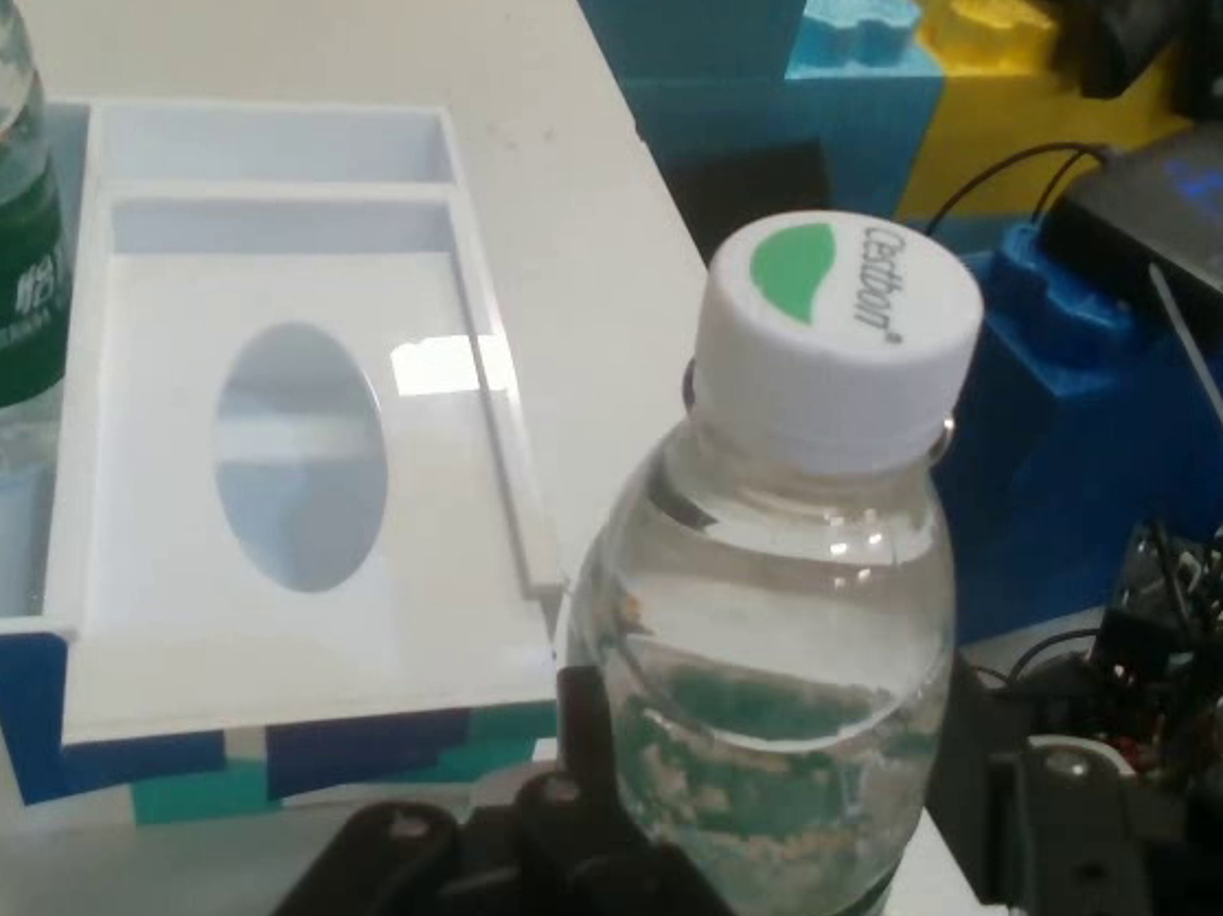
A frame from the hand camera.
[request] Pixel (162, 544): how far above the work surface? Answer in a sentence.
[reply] Its height is 7.4 centimeters.
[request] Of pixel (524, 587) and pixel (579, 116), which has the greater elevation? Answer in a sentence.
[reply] It's pixel (524, 587).
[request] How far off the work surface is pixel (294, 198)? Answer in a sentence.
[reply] Its height is 7.8 centimeters.
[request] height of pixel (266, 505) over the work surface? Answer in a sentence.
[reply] Its height is 7.0 centimeters.
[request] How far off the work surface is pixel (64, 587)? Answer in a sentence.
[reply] Its height is 7.8 centimeters.
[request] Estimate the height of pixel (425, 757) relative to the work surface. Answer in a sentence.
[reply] It's 3.0 centimeters up.
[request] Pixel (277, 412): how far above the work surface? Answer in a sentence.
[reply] It's 6.9 centimeters up.
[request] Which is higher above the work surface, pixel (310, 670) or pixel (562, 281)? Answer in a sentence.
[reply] Pixel (310, 670) is higher.
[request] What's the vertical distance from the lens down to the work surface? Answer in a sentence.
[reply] The camera is at 29.9 centimeters.
